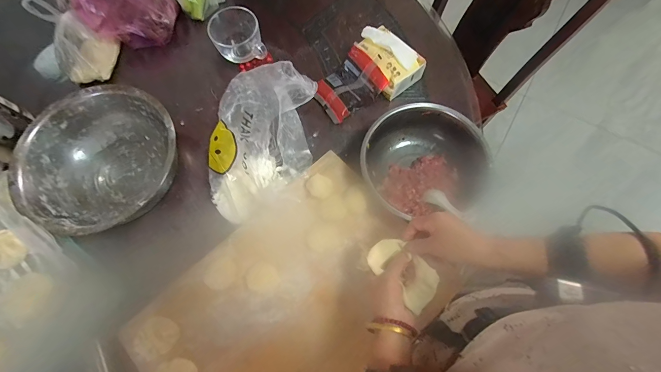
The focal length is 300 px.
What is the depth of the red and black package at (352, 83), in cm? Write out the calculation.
Edges: (374, 62), (326, 112)
Real span ≈ 15.0 cm
Apparent span = sqrt((374 - 326)^2 + (112 - 62)^2) = 69 px
Distance = focal length * real span / apparent span = 300 * 15.0 / 69 = 65.2 cm
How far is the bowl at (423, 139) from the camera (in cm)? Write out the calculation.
Edges: (359, 161), (490, 161)
Real span ≈ 24.7 cm
Apparent span = 490 - 359 = 131 px
Distance = focal length * real span / apparent span = 300 * 24.7 / 131 = 56.6 cm
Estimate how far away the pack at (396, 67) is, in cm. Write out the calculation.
Edges: (365, 26), (409, 87)
Real span ≈ 16.2 cm
Apparent span = sqrt((409 - 365)^2 + (87 - 26)^2) = 75 px
Distance = focal length * real span / apparent span = 300 * 16.2 / 75 = 64.8 cm
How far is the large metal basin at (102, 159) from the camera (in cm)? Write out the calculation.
Edges: (10, 163), (177, 162)
Real span ≈ 32.2 cm
Apparent span = sqrt((177 - 10)^2 + (163 - 162)^2) = 167 px
Distance = focal length * real span / apparent span = 300 * 32.2 / 167 = 57.8 cm
